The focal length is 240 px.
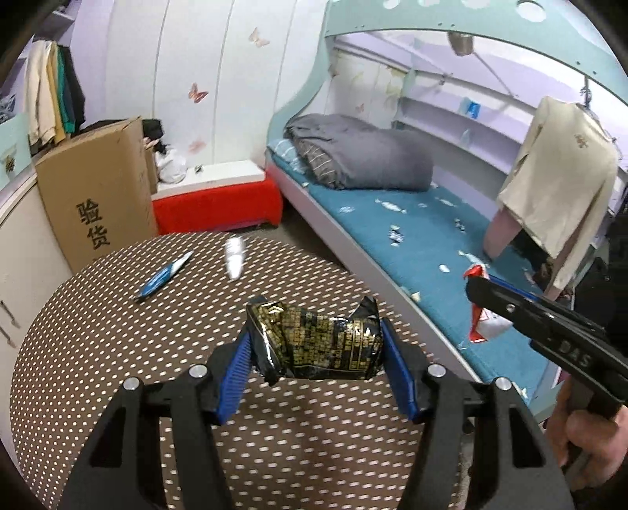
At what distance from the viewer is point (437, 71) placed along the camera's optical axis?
4.321 ft

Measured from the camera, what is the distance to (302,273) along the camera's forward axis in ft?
1.06

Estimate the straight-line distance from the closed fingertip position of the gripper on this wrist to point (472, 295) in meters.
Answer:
0.11

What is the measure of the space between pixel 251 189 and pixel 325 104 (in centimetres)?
88.5

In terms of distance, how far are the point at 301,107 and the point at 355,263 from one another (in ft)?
3.96

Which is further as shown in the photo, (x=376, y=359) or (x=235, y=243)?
(x=235, y=243)

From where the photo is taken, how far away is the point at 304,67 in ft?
4.09

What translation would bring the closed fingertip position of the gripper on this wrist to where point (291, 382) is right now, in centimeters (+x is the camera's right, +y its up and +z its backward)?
(-2.3, -8.0, -7.8)

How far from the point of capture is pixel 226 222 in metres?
1.38

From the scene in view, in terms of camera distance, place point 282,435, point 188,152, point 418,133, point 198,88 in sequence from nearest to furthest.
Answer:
point 282,435
point 198,88
point 188,152
point 418,133

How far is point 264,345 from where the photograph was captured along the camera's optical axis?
0.317 ft

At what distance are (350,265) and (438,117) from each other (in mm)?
1511

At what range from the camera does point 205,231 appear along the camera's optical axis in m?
1.33

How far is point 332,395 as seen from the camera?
20.3 centimetres

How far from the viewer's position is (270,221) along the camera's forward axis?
1557 millimetres

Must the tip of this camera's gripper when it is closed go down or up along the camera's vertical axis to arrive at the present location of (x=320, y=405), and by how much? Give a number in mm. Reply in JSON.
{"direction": "down", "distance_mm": 98}

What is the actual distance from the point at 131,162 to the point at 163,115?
2.322ft

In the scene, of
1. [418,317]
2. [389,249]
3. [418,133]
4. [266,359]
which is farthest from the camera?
[418,133]

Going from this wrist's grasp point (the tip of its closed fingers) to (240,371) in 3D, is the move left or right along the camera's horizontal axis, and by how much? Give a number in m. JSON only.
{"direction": "left", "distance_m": 0.030}

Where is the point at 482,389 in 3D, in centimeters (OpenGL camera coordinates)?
(6.0, -4.6, -6.3)

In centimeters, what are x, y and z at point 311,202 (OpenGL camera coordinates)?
(-2.2, 29.6, -118.3)

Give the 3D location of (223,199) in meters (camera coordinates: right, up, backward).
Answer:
(-0.525, 0.355, -1.273)

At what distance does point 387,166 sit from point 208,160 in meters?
1.14

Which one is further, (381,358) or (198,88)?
(198,88)

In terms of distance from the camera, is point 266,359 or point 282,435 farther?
point 282,435

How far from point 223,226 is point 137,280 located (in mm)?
1195

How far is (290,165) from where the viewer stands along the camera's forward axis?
140.0 centimetres
